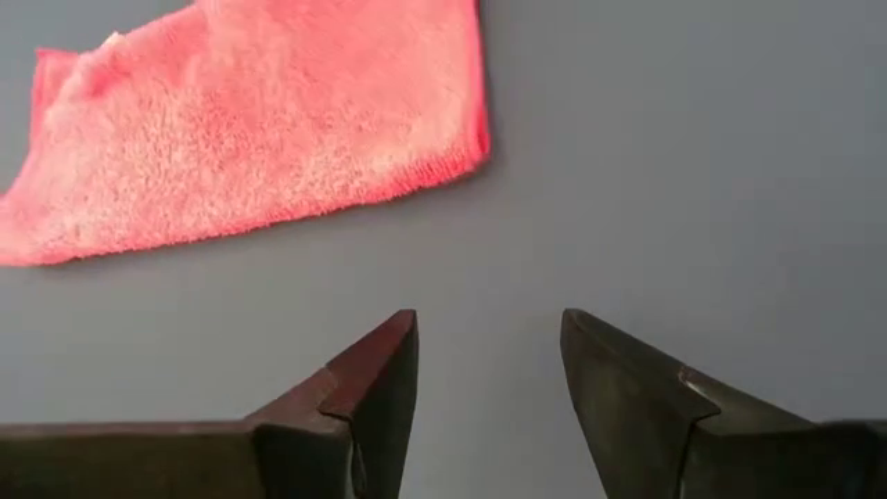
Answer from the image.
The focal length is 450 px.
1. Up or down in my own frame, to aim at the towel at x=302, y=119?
Up.
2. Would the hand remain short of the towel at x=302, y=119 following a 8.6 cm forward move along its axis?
Yes.
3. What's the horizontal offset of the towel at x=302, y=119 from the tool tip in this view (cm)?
Left by 8.3 cm.
